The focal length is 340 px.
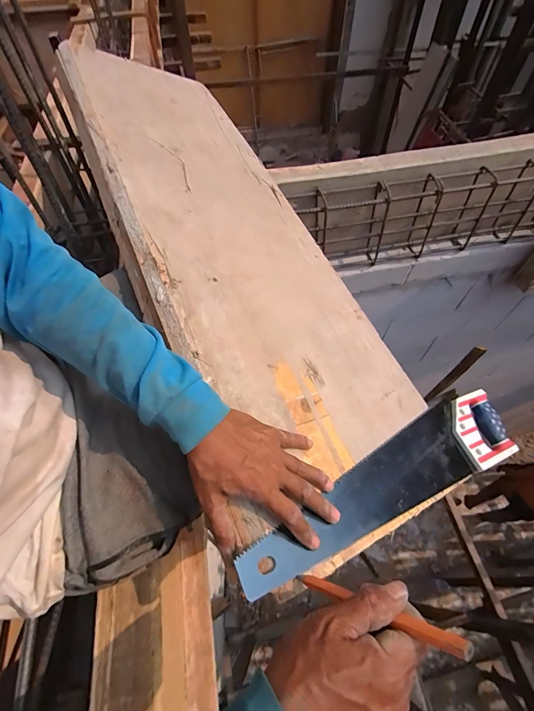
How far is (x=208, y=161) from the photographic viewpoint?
72.4cm

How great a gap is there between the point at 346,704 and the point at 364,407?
33.1 cm

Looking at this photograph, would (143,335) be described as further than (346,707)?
Yes

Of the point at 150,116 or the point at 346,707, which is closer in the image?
the point at 346,707

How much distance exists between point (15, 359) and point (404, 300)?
3.991 ft

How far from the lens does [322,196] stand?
0.906 meters

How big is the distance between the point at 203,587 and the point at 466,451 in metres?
0.607

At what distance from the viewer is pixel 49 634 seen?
456 mm

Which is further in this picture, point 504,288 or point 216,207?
point 504,288

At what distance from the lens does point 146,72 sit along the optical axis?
35.37 inches

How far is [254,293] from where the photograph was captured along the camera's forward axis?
54.4 cm

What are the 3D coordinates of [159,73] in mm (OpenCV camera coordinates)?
(-291, -766, 928)

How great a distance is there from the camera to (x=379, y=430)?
0.474 m

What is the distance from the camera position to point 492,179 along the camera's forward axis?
919mm

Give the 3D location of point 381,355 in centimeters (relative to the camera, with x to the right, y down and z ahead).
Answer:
(19.1, 0.0, 57.1)

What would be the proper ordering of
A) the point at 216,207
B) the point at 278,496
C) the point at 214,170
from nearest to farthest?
the point at 278,496 < the point at 216,207 < the point at 214,170

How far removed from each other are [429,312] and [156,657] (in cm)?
134.4

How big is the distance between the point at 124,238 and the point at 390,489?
1.734ft

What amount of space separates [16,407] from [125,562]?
205 mm

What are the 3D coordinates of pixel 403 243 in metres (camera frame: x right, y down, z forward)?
(0.445, -0.365, 1.117)

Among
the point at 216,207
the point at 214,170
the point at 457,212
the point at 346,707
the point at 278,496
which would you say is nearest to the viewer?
the point at 346,707

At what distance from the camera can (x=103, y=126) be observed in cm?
65.0

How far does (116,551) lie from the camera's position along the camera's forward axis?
0.373 meters
